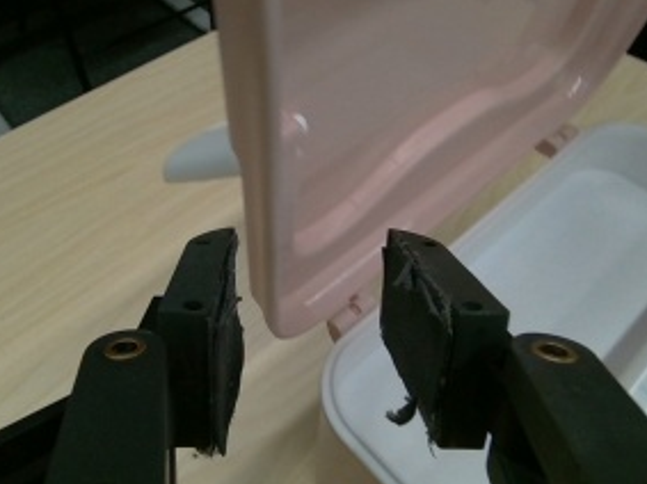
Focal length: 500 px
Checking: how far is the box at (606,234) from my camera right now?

0.255 m

